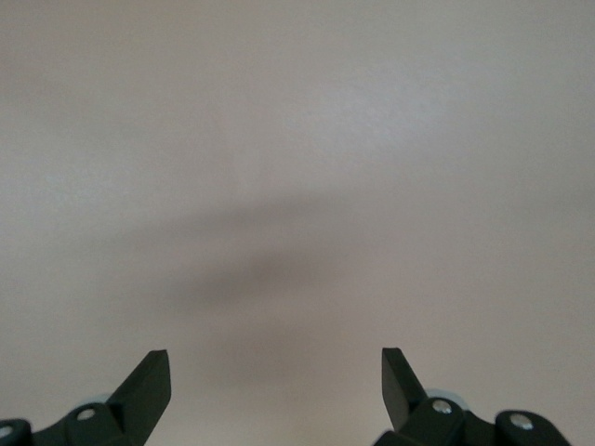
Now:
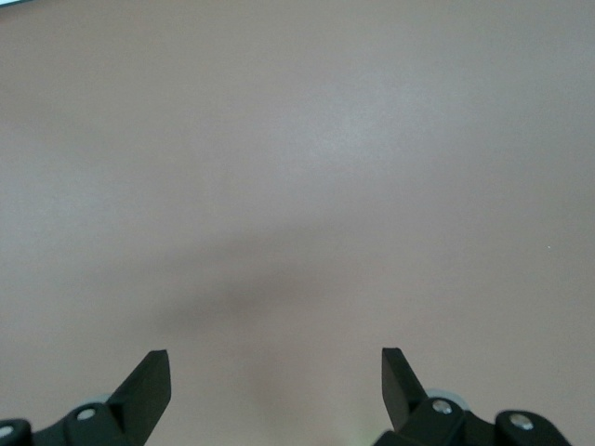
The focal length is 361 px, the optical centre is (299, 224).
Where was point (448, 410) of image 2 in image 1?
on the gripper
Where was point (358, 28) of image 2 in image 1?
out of view
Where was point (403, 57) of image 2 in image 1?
[491, 25]
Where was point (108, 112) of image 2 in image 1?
[127, 93]
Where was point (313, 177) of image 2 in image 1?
[370, 175]
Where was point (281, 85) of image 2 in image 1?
[335, 61]
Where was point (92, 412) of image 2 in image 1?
on the gripper
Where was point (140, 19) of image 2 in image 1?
out of view
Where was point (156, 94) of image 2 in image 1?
[184, 71]
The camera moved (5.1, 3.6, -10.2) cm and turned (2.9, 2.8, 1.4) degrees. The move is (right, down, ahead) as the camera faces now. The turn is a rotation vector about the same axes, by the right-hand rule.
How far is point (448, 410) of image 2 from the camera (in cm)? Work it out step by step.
Match in image 1: it moves with the camera, so can't triangulate
Depth ≈ 10.2 cm
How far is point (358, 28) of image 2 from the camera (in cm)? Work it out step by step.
Match in image 1: out of view, so can't triangulate
Depth ≈ 58.9 cm
